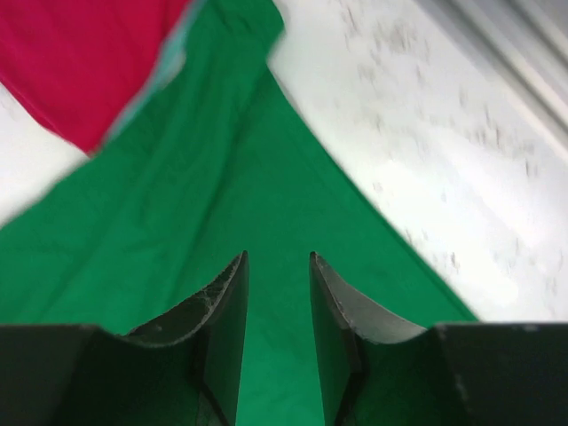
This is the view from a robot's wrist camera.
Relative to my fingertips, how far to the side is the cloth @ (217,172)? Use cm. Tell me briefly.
From here, 4.7 centimetres to the left.
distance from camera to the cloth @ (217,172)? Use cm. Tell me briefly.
26.7 centimetres or so.
